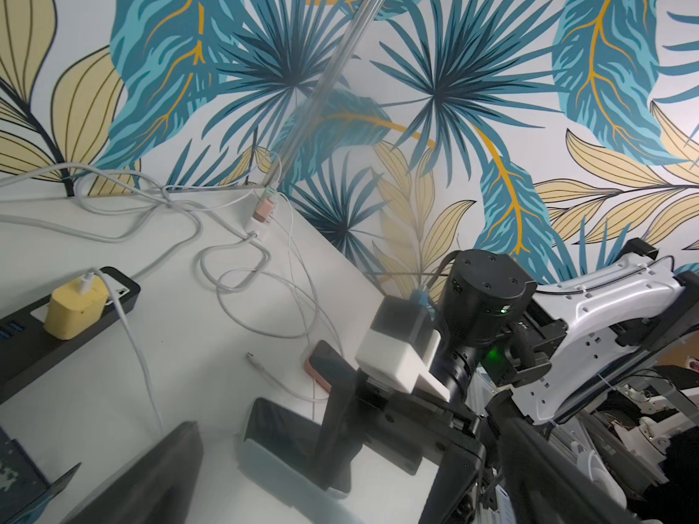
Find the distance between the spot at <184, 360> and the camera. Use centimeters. Roughly 38.2 centimeters
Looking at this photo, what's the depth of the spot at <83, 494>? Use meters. Roughly 0.250 meters
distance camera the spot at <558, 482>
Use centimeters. Roughly 7.0 centimeters
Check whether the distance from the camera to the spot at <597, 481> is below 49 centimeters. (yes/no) No
